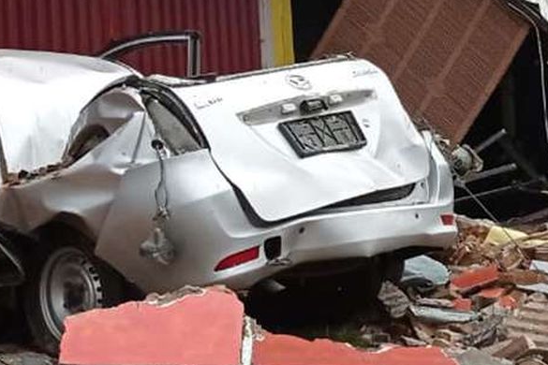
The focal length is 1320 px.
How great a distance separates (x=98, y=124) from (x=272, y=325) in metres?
1.66

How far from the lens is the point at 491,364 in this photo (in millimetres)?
5723

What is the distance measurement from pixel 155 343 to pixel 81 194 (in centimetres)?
121

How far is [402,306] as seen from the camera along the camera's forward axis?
776 cm

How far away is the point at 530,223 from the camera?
11.9m

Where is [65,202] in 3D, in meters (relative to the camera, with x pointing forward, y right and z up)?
(6.65, -1.06, -0.10)

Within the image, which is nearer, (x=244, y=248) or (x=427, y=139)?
(x=244, y=248)

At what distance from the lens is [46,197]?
21.9 ft

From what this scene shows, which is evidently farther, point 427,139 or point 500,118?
point 500,118

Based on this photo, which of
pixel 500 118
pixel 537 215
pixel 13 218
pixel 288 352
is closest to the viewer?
pixel 288 352

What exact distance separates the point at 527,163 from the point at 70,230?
8748mm

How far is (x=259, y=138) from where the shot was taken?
666 cm

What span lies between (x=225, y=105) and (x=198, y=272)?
0.91 m

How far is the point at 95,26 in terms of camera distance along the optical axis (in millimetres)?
12623

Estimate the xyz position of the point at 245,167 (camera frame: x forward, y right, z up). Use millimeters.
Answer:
(6508, -138, 71)

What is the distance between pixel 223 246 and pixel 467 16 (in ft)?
24.2

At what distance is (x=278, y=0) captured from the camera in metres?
15.2

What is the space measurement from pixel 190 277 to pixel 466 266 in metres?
3.46

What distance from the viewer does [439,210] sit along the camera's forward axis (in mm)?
7178

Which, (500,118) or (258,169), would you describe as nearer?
(258,169)

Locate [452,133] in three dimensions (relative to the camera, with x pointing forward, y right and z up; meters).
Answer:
(13.17, 1.76, 0.48)

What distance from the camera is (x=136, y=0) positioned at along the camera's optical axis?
43.5 ft

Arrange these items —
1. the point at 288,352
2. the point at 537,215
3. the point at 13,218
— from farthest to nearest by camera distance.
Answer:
the point at 537,215, the point at 13,218, the point at 288,352
